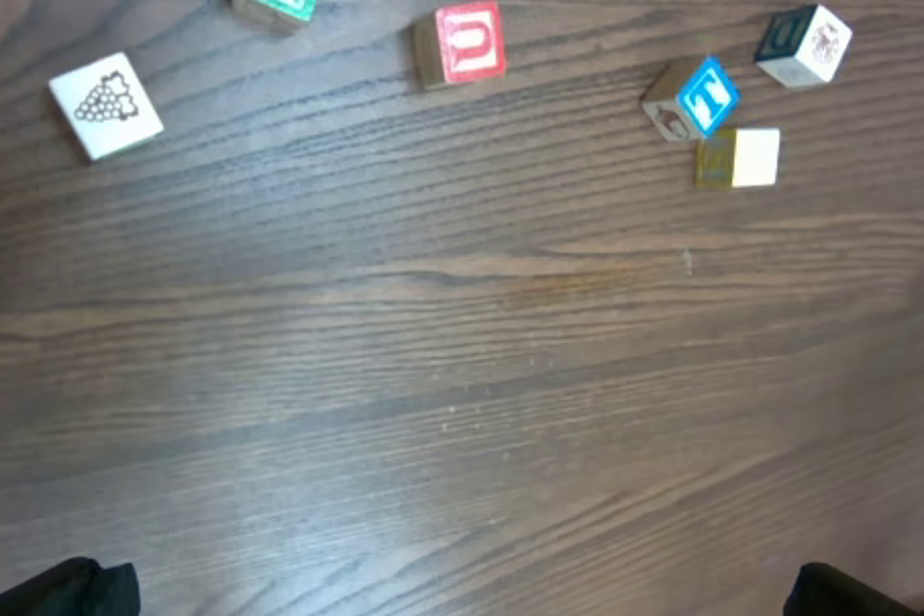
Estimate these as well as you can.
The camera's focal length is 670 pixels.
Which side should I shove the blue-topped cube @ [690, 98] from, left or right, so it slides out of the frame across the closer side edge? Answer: left
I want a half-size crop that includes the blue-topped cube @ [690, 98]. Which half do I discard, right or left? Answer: left
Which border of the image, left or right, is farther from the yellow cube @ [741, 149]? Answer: left
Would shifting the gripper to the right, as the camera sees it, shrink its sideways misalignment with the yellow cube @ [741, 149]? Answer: yes
